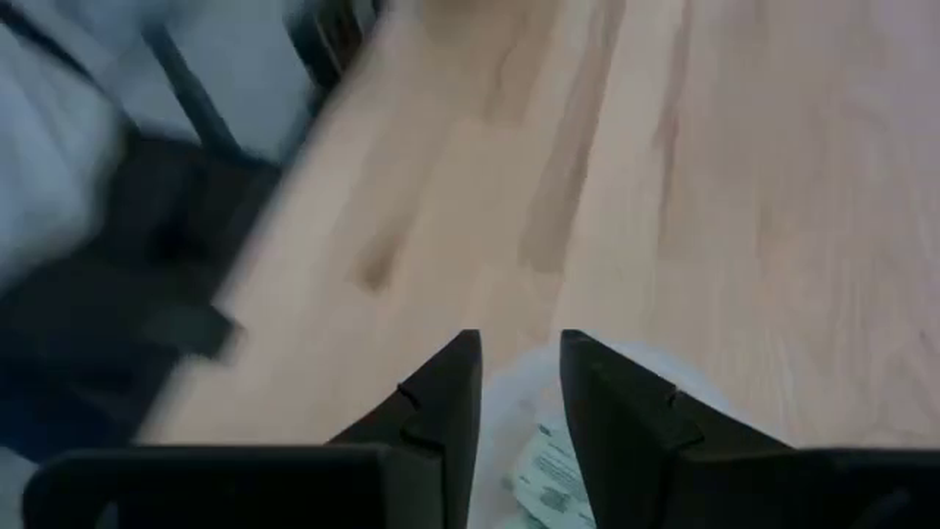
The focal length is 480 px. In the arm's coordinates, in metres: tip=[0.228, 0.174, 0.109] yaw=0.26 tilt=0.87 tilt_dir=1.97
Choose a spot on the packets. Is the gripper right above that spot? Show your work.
Packets: at (551, 478)
Where the gripper would land: (538, 434)
Error right in the image ≈ 0.005 m
Error up in the image ≈ -0.018 m
Image right, in the arm's axes = (cos(yaw), sin(yaw)) = (cos(0.26), sin(0.26)) = (0.966, 0.257)
Image up, in the arm's axes = (-sin(yaw), cos(yaw)) = (-0.257, 0.966)
Move = error right × image right + error up × image up = 0.005 × (0.966, 0.257) + (-0.018) × (-0.257, 0.966) = (0.009, -0.016) m
Goal = tip + move = (0.228, 0.174) + (0.009, -0.016) = (0.237, 0.158) m
Distance to move = √(0.009² + (-0.016)²) = 0.018 m
Lined up (within 0.02 m)? 0.018 < 0.02, so yes
